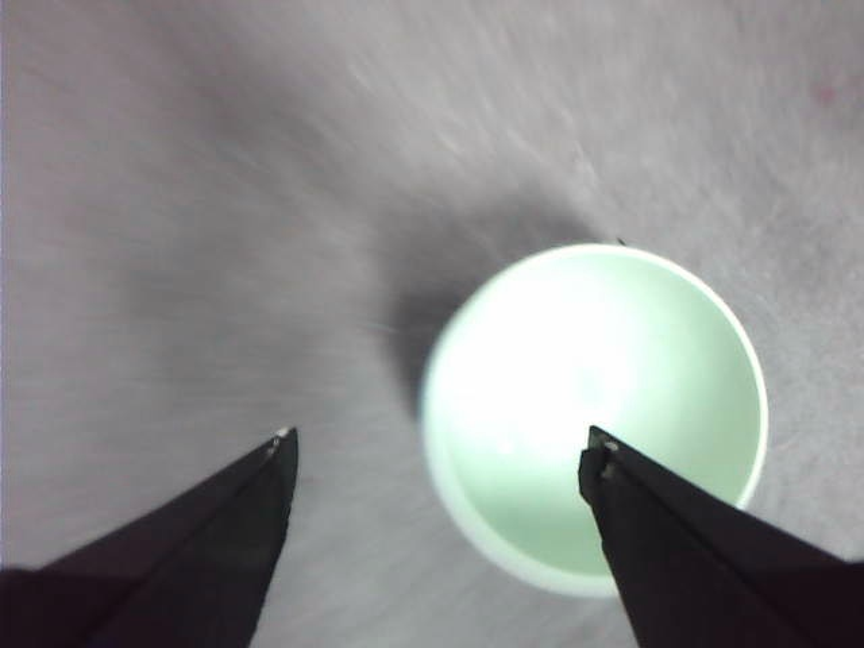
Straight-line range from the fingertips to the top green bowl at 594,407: 21.7 centimetres.
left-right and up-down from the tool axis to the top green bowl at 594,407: 8.3 centimetres to the right, then 8.6 centimetres down.
